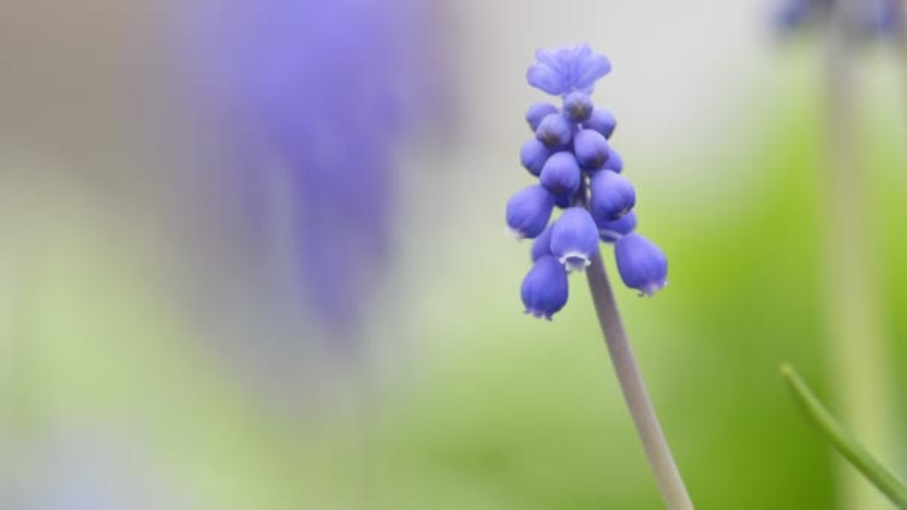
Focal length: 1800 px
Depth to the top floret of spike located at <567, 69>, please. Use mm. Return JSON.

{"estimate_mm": 151}

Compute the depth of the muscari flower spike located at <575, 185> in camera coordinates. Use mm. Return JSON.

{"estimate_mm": 149}

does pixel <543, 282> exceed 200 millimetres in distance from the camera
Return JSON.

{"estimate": false}

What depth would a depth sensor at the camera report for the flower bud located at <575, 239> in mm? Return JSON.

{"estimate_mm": 145}

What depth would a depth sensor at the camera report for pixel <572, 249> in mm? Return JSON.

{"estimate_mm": 144}

